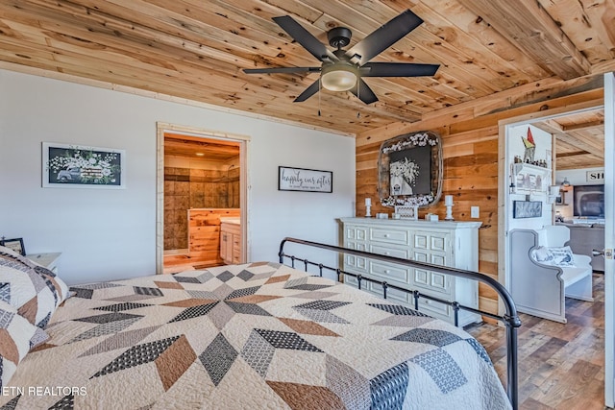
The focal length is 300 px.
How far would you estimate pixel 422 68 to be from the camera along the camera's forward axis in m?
1.81

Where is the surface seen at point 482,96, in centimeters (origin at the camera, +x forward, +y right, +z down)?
(313, 184, -114)

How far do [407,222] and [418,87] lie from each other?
4.69 ft

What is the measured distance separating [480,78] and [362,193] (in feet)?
7.42

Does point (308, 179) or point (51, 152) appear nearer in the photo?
point (51, 152)

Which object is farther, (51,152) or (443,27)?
(51,152)

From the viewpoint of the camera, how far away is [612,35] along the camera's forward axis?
2.02 meters

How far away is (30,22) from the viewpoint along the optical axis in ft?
6.16

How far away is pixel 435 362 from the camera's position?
1034 mm

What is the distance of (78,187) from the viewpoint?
268 centimetres

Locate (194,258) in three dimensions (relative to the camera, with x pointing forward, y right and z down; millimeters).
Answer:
(6059, -2297, 1095)

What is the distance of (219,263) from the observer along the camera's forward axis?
587 centimetres

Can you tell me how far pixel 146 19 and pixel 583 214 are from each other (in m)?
11.4

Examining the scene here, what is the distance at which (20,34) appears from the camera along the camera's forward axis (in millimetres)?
2014

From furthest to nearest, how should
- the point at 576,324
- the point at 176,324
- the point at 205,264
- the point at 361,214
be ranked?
the point at 205,264
the point at 361,214
the point at 576,324
the point at 176,324

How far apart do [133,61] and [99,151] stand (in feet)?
3.00

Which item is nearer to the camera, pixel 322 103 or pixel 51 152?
pixel 51 152

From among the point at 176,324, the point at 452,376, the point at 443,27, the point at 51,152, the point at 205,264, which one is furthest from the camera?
the point at 205,264

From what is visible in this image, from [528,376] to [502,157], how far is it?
1.96m

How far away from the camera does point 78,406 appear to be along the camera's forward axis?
2.48ft

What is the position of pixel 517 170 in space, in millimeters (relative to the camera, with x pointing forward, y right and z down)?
(3328, 2346, -387)

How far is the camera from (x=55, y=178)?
2.59 m

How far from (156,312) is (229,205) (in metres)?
5.92
